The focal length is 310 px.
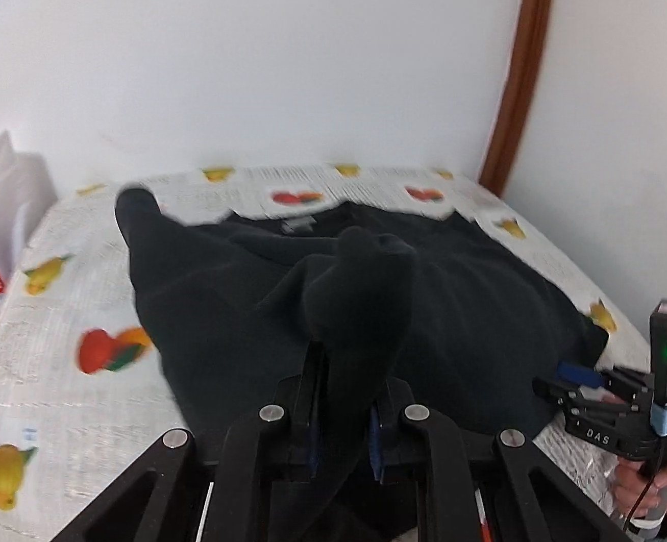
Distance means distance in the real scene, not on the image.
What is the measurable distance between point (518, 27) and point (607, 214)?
0.489 meters

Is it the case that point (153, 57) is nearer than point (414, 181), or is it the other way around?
point (153, 57)

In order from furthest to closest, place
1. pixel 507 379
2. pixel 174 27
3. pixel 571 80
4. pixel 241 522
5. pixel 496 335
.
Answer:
pixel 571 80 → pixel 174 27 → pixel 496 335 → pixel 507 379 → pixel 241 522

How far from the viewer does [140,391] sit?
7.73 inches

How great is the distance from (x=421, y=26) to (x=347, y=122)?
0.840ft

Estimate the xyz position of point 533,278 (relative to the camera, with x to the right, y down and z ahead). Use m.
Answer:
(0.249, 0.010, 0.337)

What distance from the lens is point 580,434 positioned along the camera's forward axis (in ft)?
0.546

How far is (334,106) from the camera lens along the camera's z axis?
526mm

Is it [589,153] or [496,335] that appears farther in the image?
[589,153]

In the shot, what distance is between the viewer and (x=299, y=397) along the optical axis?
0.079 metres

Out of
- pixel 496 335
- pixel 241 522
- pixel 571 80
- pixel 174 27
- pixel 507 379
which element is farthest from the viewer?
pixel 571 80

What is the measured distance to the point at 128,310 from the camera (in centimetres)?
25.2

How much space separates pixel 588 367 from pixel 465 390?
19.0cm

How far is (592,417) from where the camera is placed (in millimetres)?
164

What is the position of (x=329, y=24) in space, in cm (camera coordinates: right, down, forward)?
(-1.0, -42.1, 41.8)

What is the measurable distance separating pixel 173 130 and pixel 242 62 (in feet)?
0.528

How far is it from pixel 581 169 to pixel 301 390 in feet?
2.460

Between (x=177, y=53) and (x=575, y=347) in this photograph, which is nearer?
(x=575, y=347)

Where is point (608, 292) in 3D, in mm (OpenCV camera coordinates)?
(597, 47, 493)

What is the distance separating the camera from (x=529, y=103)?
1.926 feet

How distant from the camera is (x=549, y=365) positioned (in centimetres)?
24.6

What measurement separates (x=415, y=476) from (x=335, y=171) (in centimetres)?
55.8

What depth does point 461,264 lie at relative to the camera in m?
0.327
